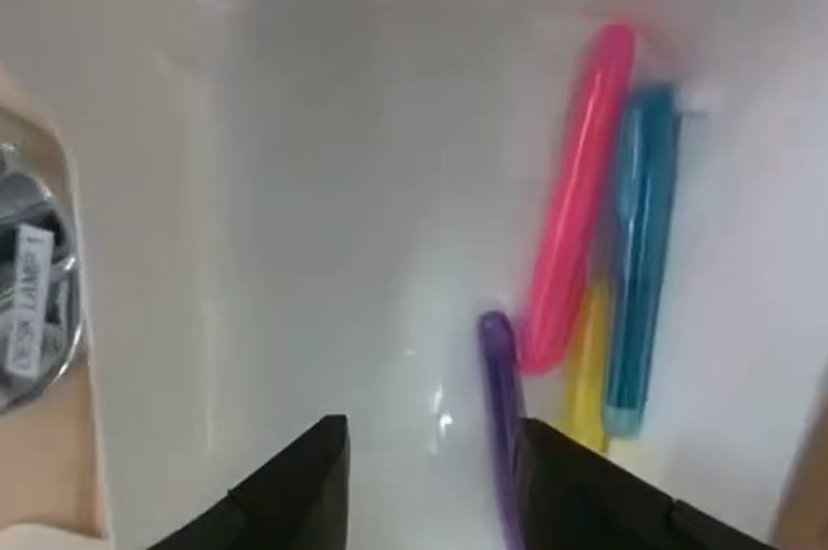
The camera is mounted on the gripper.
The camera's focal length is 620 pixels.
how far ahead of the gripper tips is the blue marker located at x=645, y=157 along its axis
2.5 inches

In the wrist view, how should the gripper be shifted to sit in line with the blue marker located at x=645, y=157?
2.1 inches to the right / 1.8 inches up

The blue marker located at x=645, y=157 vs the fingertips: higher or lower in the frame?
higher

